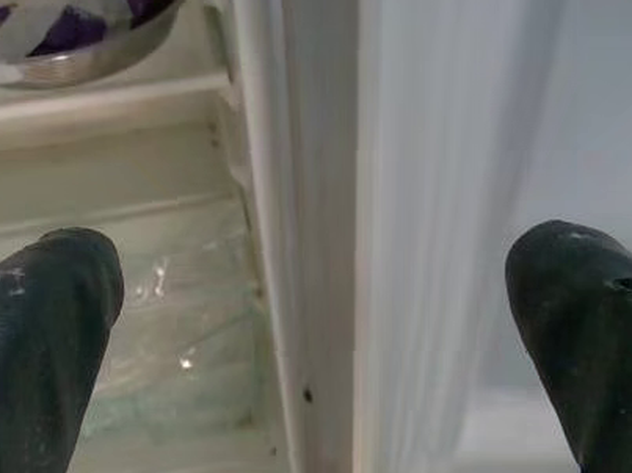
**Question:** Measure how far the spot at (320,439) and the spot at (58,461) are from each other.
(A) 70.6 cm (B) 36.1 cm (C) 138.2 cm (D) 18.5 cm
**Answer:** B

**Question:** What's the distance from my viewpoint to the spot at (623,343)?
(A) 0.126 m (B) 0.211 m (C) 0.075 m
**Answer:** C

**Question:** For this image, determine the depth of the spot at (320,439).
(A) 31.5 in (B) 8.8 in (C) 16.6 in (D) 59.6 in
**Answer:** C

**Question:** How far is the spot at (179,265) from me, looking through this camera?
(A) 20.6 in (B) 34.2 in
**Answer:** A

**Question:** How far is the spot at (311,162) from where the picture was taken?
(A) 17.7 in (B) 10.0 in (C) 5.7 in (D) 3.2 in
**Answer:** B

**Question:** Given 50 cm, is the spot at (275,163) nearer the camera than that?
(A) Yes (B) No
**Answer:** A

